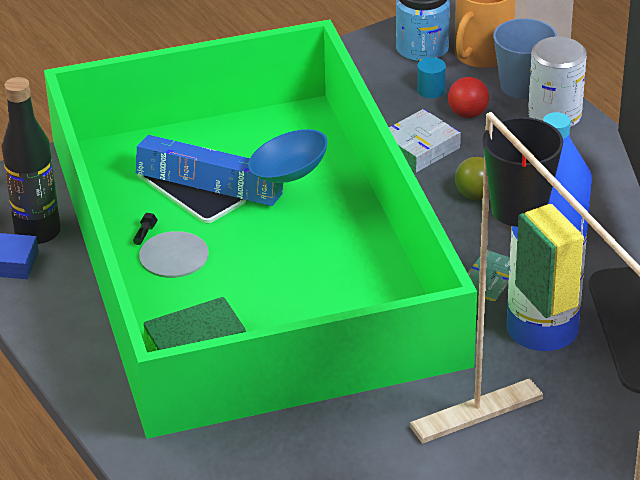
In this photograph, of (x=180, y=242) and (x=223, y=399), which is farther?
(x=180, y=242)

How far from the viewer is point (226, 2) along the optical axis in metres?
4.65

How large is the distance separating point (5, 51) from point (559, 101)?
2115mm

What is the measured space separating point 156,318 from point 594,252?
570 mm

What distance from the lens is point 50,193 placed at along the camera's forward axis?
252.2 cm

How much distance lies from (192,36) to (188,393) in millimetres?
2384

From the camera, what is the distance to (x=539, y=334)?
2.37 m

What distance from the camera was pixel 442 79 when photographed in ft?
9.11

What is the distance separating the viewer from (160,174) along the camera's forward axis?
262.4 centimetres

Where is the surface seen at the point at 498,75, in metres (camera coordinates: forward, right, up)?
(2.829, 0.255, 0.235)

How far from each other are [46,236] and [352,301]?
41.4cm

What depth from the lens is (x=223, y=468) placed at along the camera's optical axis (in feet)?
7.35

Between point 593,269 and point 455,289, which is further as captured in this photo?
point 593,269

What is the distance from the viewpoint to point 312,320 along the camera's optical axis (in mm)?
2252

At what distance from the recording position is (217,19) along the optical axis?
15.087ft

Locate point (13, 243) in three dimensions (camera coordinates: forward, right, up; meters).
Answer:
(2.516, -0.390, -0.004)

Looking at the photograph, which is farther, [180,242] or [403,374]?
[180,242]
